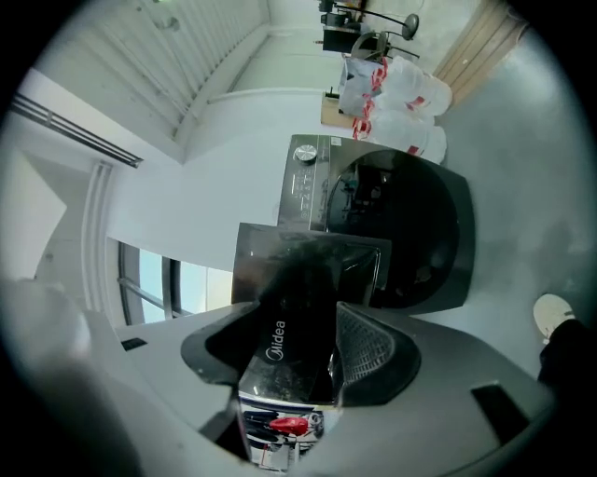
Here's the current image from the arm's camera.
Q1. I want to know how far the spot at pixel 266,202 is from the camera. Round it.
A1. Measured from the camera, the spot at pixel 266,202 is 1.3 m away.

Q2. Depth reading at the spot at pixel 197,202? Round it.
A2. The depth of the spot at pixel 197,202 is 1.4 m.

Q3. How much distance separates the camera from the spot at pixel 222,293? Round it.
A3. The spot at pixel 222,293 sits 1.7 m from the camera.

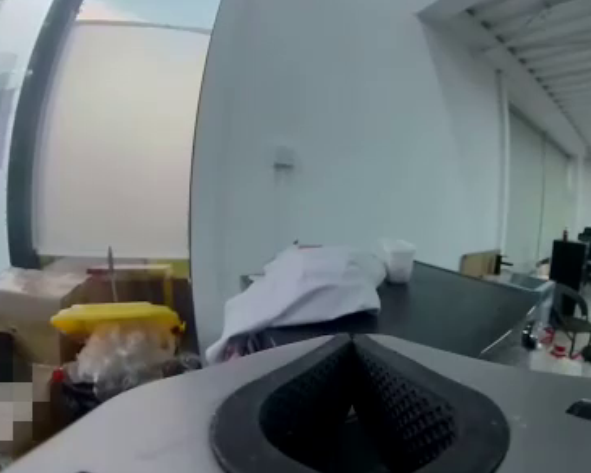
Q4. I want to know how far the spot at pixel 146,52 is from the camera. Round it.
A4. Measured from the camera, the spot at pixel 146,52 is 1.1 m away.

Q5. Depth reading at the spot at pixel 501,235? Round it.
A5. The depth of the spot at pixel 501,235 is 1.7 m.

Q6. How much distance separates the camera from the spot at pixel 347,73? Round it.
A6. The spot at pixel 347,73 sits 1.1 m from the camera.

